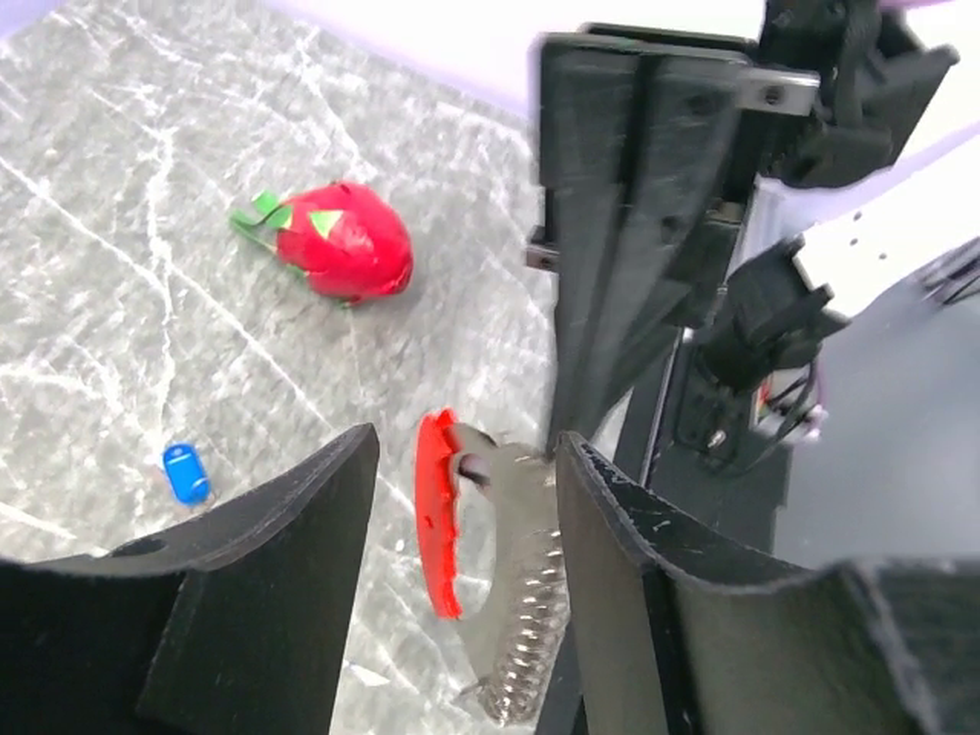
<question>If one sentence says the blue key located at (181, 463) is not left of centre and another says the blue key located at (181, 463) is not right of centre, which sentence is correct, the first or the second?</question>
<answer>the second</answer>
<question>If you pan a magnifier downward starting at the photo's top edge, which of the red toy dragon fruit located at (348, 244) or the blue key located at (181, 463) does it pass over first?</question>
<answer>the red toy dragon fruit</answer>
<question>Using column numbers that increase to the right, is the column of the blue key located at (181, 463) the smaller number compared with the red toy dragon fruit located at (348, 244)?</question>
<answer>yes</answer>
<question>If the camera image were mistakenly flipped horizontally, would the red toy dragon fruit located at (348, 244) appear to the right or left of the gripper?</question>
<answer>right</answer>
